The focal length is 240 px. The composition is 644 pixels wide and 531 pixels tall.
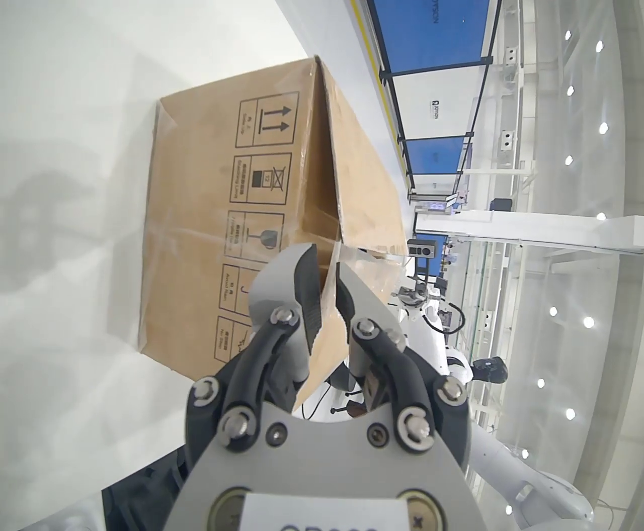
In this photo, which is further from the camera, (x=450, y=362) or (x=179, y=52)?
(x=450, y=362)

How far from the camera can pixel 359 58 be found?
2.06 m

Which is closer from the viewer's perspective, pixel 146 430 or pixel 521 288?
pixel 146 430

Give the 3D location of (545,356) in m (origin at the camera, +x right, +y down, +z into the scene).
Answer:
(4.511, 1.891, 4.740)

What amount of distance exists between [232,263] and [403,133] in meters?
4.29

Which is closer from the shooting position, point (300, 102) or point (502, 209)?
point (300, 102)

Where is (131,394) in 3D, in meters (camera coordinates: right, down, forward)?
(-0.187, 0.123, 0.216)

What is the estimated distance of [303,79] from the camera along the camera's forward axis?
5.62 inches

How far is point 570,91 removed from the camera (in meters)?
3.95

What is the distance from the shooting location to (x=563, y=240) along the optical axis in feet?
13.42

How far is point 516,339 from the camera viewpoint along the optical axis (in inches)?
198.66

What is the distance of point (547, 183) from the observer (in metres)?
4.58

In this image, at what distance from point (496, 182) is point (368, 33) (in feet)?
14.63

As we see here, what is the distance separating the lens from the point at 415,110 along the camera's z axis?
3.18 m

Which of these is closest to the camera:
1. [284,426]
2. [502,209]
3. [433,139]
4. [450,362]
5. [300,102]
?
[284,426]

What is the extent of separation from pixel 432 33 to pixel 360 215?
2997mm

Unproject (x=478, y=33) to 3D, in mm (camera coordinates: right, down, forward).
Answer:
(1346, -2093, 1963)

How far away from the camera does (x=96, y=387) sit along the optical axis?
19.1cm

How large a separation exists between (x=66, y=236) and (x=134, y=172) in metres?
0.07

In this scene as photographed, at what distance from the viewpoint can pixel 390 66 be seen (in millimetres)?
2542

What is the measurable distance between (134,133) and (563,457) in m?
7.08

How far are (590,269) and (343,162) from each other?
625.1 cm

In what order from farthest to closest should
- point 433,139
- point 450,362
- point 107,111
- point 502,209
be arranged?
point 502,209
point 433,139
point 450,362
point 107,111
